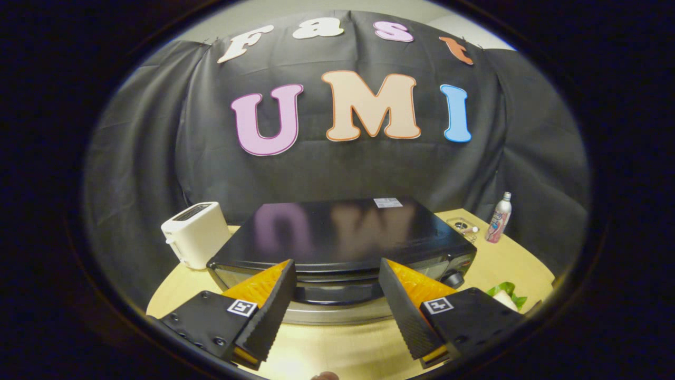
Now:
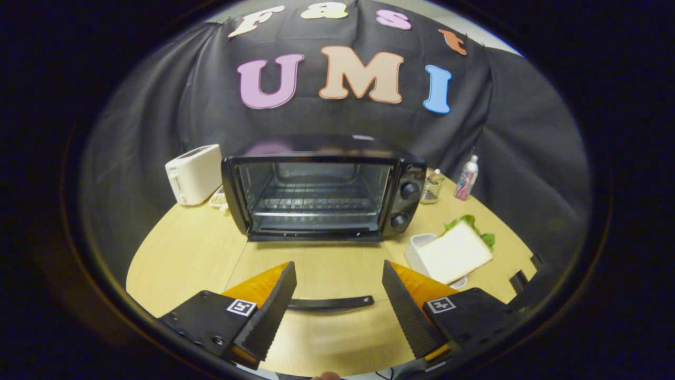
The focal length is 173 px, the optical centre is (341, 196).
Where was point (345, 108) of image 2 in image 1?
[358, 151]
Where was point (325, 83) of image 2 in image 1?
[332, 120]
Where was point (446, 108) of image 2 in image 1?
[468, 136]
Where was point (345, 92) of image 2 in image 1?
[356, 131]
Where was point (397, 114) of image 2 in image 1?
[418, 152]
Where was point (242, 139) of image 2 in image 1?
[246, 192]
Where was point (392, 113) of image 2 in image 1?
[412, 151]
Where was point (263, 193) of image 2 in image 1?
hidden
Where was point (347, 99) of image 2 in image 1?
[360, 139]
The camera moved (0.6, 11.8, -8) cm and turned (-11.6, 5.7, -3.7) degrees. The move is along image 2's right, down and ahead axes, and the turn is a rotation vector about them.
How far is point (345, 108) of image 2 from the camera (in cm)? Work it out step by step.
Match in image 1: (358, 151)
Lens distortion: too large to triangulate
Depth by eye ≈ 64.9 cm
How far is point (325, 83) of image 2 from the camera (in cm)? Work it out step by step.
Match in image 1: (332, 120)
Lens distortion: too large to triangulate
Depth by eye ≈ 56.6 cm
